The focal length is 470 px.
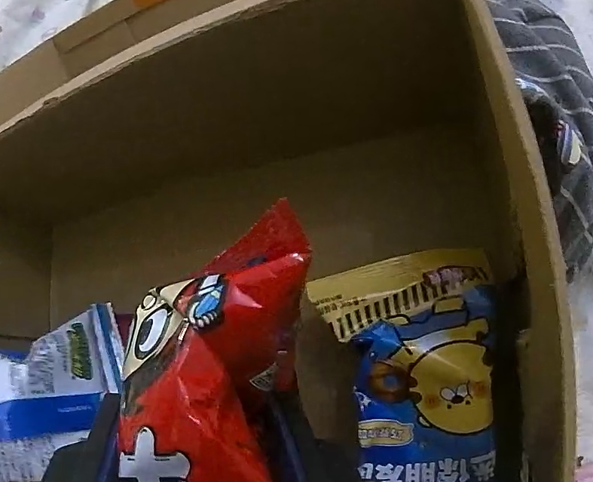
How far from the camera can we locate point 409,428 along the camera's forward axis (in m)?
0.154

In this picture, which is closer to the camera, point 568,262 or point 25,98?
point 568,262

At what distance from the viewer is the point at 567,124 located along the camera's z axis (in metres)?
0.152

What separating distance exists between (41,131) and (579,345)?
0.813 ft

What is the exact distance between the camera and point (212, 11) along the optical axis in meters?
0.141

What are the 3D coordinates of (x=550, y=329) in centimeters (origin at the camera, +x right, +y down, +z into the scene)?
(5.9, 1.8, 9.4)

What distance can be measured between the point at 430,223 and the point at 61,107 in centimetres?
16.0

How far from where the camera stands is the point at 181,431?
81 millimetres

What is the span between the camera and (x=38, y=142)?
0.596 ft

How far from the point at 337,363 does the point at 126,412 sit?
0.123 m

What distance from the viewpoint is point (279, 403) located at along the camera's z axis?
0.331 feet

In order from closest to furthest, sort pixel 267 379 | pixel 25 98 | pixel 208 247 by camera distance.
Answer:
pixel 267 379 → pixel 208 247 → pixel 25 98

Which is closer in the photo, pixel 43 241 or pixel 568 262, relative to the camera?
pixel 568 262

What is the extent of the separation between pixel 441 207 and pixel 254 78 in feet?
0.316

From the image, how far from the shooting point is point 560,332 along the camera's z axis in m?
0.085

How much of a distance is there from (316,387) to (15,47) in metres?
0.501

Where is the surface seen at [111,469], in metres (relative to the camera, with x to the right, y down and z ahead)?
(-0.035, 0.045, 0.078)

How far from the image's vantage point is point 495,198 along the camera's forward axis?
0.569 feet

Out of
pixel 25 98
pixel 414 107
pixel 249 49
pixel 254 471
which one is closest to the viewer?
pixel 254 471

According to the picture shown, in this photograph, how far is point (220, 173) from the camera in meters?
0.241

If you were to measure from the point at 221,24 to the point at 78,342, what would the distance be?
16.2 cm

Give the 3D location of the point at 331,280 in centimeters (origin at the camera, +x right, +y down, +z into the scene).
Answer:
(1.4, 1.5, 17.7)

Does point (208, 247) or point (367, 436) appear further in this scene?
point (208, 247)
